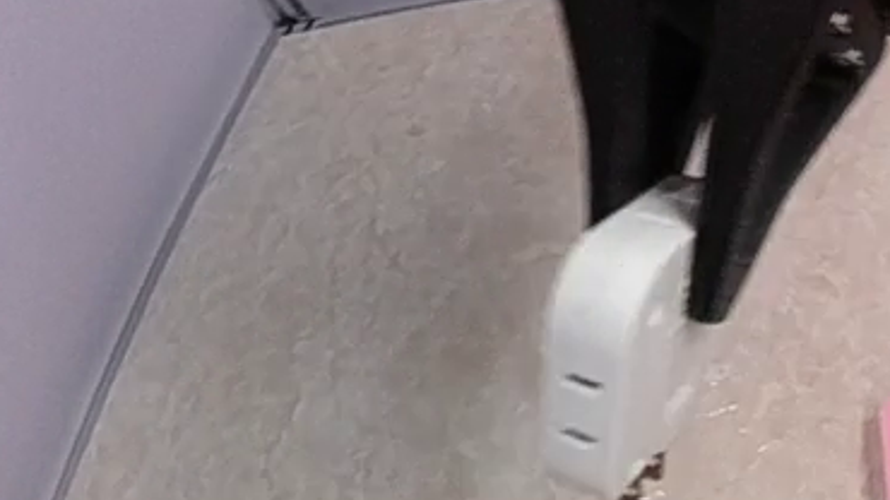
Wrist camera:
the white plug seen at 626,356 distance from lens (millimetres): 139
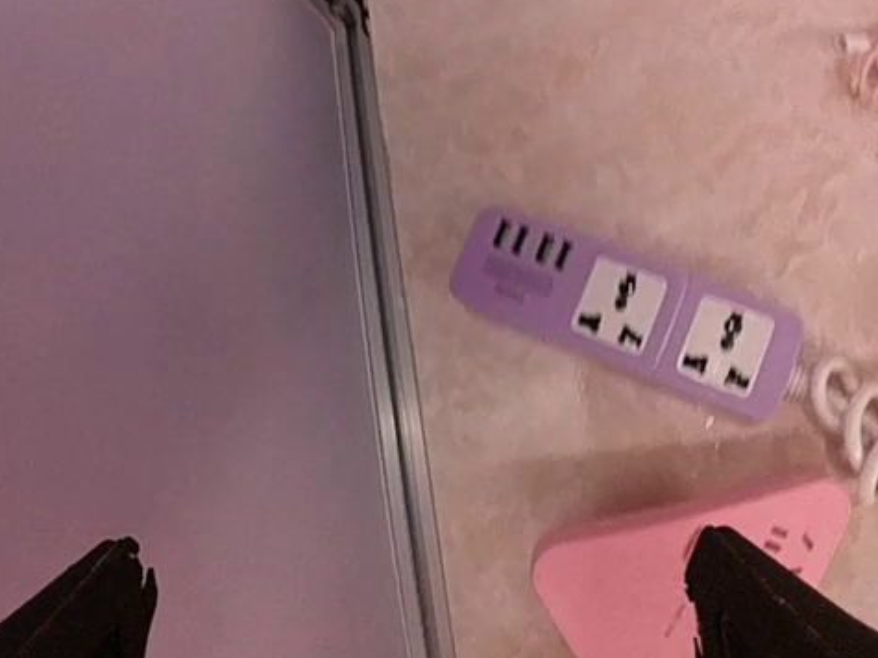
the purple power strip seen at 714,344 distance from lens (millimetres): 247
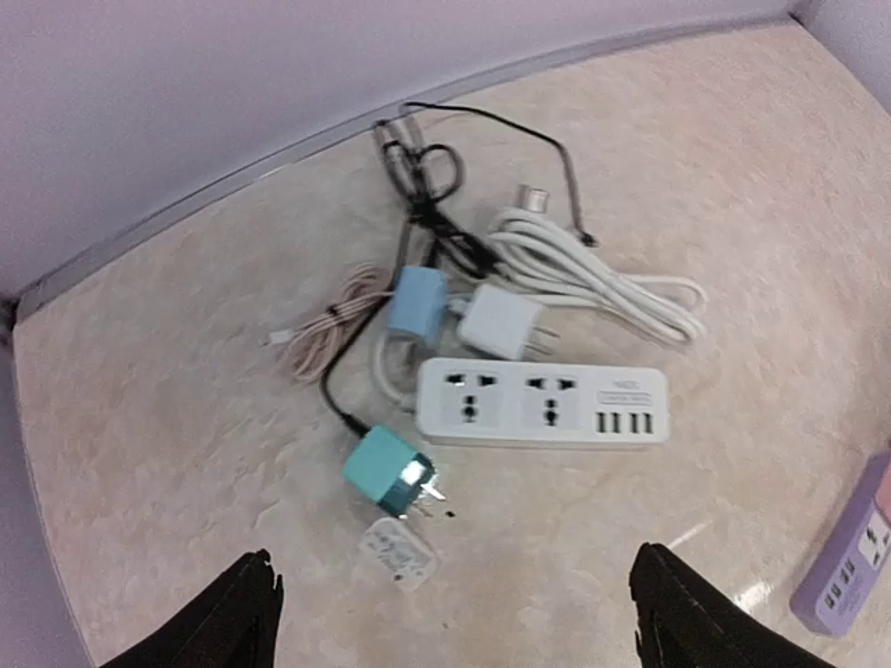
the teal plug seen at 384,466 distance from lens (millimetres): 282
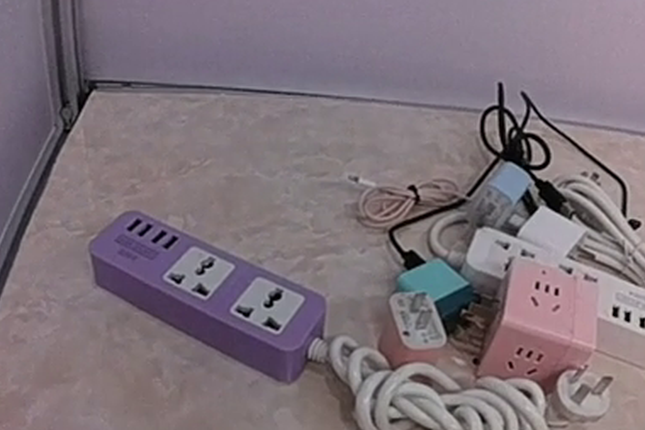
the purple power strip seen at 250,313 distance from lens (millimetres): 338
